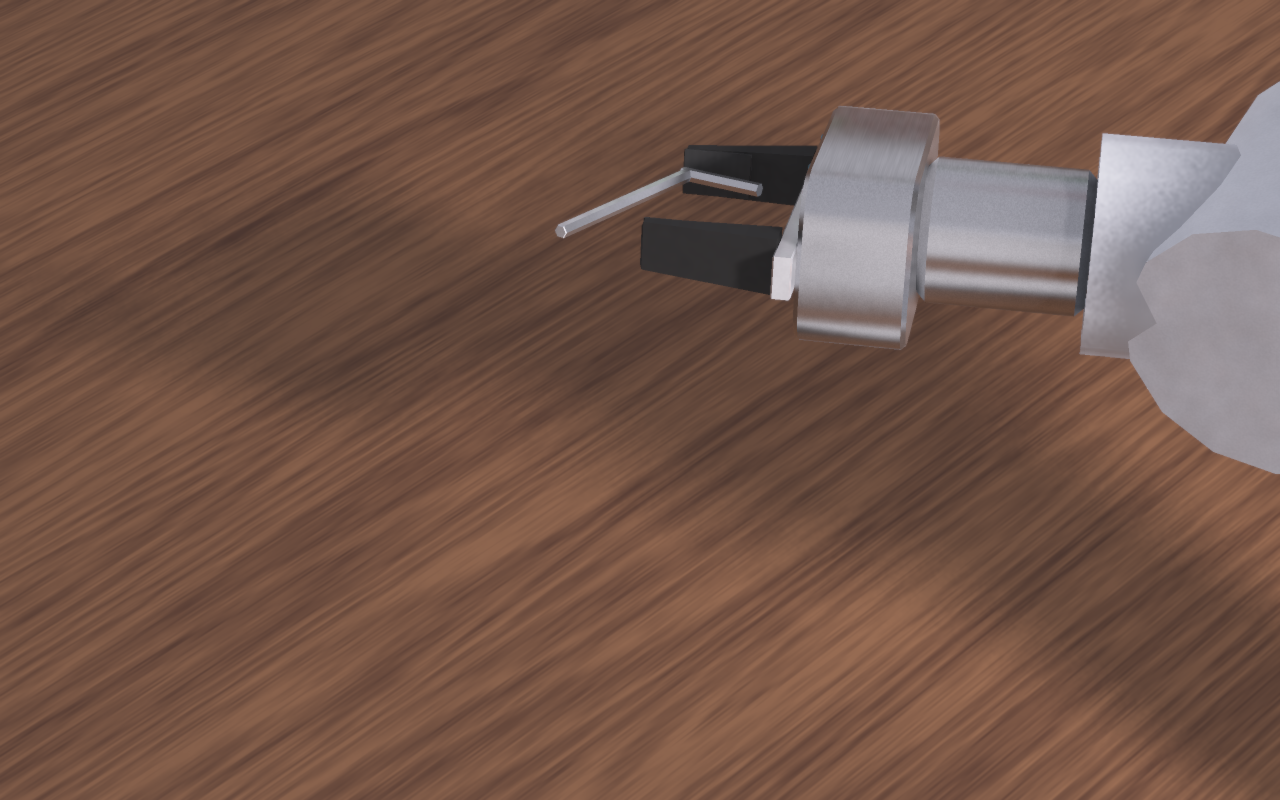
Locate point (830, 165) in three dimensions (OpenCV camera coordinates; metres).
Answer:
(0.058, -0.071, 0.820)

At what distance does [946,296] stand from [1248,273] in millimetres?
98

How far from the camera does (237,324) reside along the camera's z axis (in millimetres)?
1166

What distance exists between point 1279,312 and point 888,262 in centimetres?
11.5

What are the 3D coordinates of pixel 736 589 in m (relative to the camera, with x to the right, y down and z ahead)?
(0.037, 0.073, 1.045)

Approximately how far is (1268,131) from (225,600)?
1.453 feet

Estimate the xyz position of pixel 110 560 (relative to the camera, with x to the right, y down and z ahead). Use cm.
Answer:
(-20.7, 6.3, 106.1)

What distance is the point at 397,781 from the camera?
975mm

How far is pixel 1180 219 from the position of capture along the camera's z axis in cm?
81.0

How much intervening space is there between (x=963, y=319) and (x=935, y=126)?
0.302 meters

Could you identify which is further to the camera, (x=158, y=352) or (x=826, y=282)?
(x=158, y=352)

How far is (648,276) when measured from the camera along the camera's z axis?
1.187 metres

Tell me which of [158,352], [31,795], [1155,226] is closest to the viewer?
[1155,226]

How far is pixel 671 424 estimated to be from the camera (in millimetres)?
1116

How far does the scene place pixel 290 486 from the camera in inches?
42.94

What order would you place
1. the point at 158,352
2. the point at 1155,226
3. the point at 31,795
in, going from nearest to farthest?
the point at 1155,226 → the point at 31,795 → the point at 158,352

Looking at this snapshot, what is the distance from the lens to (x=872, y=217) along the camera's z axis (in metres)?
0.804

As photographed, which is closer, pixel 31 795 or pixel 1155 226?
pixel 1155 226

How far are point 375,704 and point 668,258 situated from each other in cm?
25.9

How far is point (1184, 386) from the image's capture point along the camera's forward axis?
828 millimetres

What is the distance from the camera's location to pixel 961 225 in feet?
2.722

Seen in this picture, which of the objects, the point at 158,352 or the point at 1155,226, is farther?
the point at 158,352

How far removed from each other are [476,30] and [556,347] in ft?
0.797
